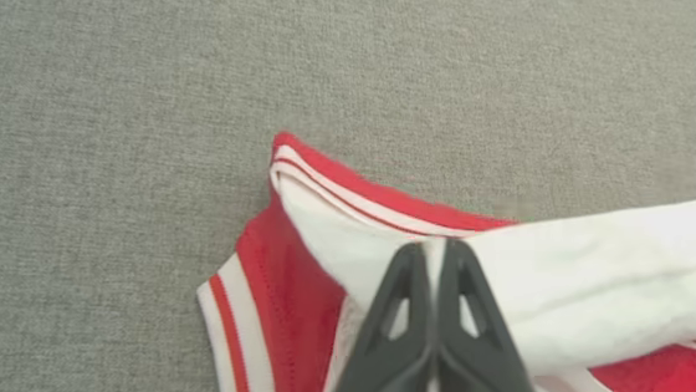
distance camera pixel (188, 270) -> About 19.5 centimetres
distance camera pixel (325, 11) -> About 27.3 centimetres
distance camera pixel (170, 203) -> About 20.6 centimetres
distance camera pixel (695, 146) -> About 28.4 centimetres
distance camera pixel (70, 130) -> About 21.3 centimetres
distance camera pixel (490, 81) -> About 27.3 centimetres
